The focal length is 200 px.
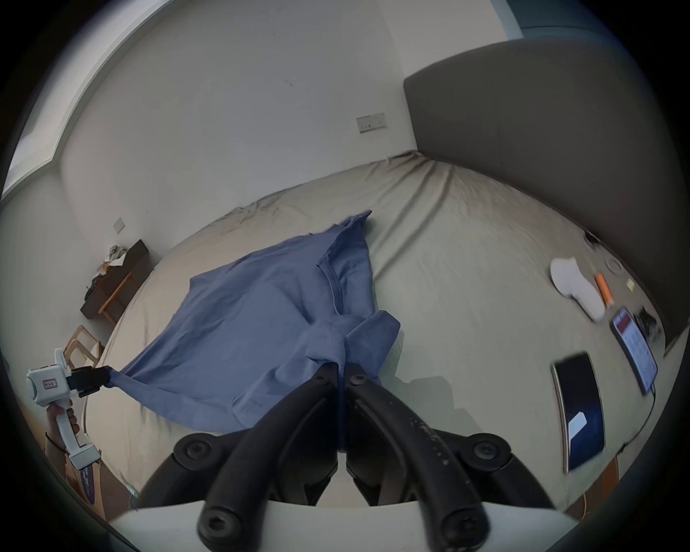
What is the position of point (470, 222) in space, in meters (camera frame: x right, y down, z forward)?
(0.297, -0.128, 0.415)

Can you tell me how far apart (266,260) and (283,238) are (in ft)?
0.59

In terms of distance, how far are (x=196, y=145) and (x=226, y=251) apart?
35.56 inches

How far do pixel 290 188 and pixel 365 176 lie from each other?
50.8cm

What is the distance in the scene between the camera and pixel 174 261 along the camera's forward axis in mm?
925

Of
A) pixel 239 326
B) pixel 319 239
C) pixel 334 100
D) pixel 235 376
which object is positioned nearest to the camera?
pixel 235 376

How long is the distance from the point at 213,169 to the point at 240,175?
20.0 centimetres

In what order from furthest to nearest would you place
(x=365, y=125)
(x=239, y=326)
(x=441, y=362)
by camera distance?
(x=365, y=125), (x=239, y=326), (x=441, y=362)

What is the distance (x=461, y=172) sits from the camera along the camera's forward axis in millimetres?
674

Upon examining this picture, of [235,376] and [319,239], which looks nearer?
[235,376]

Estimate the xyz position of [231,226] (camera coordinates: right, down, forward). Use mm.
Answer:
(-605, -268, 961)

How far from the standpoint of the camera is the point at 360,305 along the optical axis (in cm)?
30.7

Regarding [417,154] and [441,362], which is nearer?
[441,362]

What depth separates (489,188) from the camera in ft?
1.70

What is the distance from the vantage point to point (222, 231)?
0.95 metres

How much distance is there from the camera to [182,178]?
1001mm

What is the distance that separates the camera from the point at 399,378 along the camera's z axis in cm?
22.4

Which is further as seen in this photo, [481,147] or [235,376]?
[481,147]

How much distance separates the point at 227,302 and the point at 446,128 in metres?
1.06

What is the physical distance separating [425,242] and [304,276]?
10.20 inches

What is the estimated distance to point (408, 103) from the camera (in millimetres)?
874

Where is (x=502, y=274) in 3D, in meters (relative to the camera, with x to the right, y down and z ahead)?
(0.271, -0.004, 0.284)

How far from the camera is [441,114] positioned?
2.182 ft
